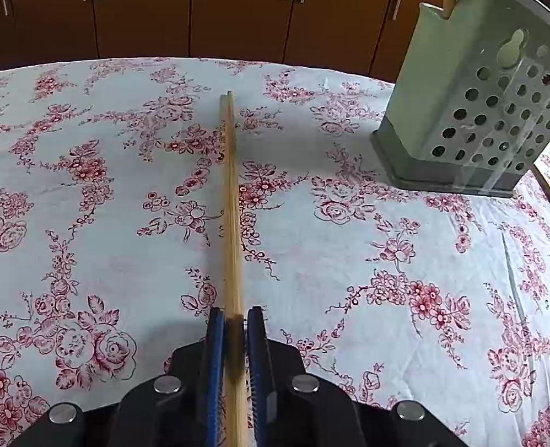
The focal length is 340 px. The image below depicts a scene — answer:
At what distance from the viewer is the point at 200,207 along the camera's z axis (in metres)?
0.162

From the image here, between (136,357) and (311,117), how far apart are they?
0.618 feet

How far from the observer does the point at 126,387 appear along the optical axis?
0.337 ft

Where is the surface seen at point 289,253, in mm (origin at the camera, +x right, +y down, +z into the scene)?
(6, 14, 154)

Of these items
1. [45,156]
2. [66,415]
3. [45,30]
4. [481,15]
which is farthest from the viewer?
[45,30]

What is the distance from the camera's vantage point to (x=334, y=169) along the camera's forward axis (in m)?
0.199

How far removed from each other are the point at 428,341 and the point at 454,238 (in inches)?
2.88

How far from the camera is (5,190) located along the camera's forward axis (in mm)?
145

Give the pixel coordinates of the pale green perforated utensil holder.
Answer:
(493, 95)

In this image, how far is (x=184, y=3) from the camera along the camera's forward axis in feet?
3.341

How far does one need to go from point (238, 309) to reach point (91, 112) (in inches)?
6.70

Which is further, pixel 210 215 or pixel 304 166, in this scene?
pixel 304 166

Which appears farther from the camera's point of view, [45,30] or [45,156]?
[45,30]

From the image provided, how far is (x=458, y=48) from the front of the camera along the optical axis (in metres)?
0.133

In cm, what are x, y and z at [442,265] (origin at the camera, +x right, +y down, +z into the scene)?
(9.0, 2.2, 16.6)

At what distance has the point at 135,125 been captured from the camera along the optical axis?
0.637ft

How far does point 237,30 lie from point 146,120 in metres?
1.152

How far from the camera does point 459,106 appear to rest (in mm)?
157

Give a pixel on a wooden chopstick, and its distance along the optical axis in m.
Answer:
(231, 217), 0.158 m
